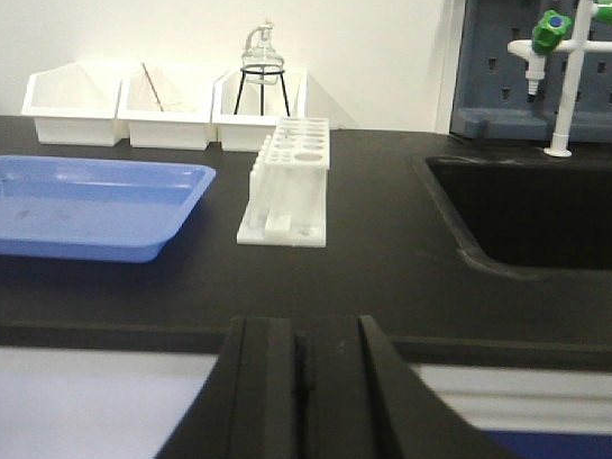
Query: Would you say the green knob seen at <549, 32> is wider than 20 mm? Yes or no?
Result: Yes
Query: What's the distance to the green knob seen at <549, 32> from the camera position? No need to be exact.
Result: 75 cm
